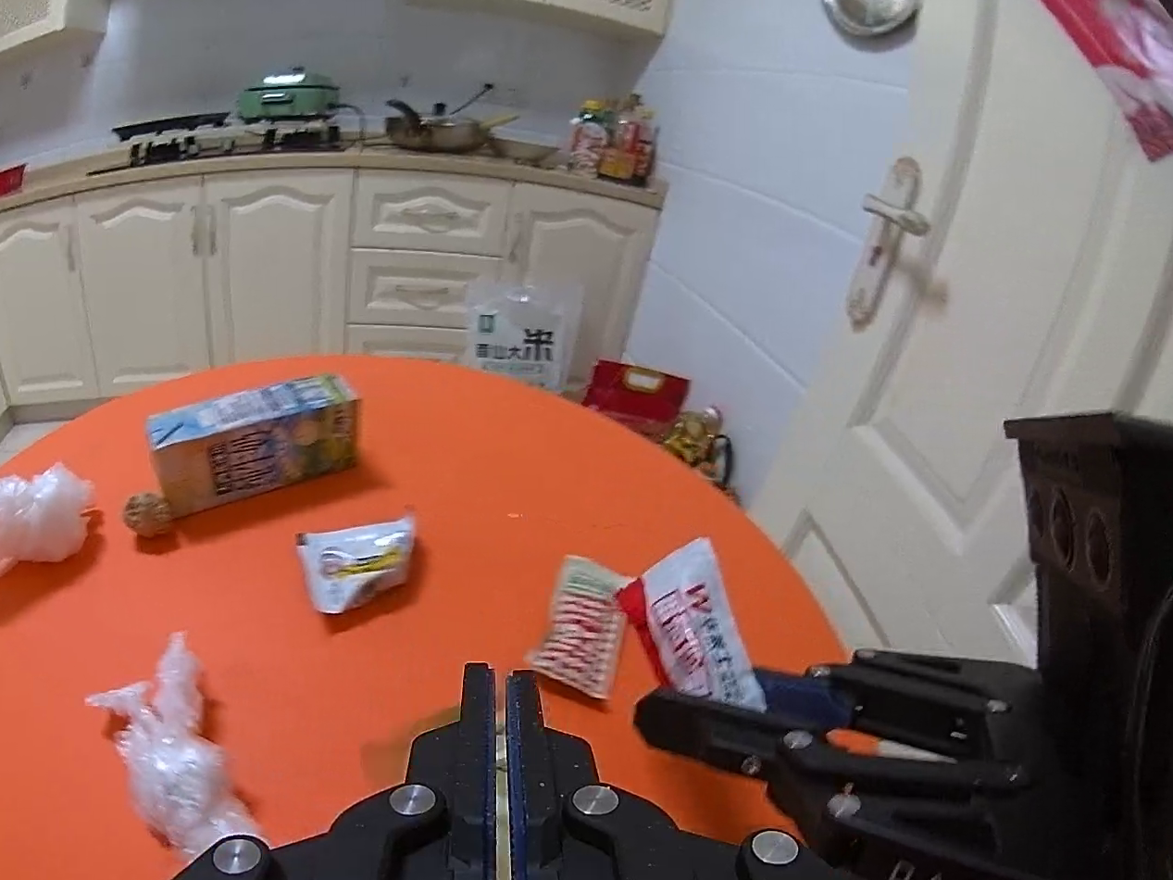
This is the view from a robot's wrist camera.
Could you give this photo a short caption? Black robot grippers reach over a round orange table scattered with small packets in a kitchen.
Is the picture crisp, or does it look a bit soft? It looks somewhat soft, with the print on the box noticeably blurred.
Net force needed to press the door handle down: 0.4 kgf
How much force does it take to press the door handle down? It takes 0.4 kgf to press the door handle down.
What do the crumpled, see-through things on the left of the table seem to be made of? They seem to be made of thin, clear plastic.
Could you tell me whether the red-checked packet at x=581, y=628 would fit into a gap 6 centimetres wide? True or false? true
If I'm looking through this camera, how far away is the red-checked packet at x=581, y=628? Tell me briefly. It's about 28.5 centimetres away.
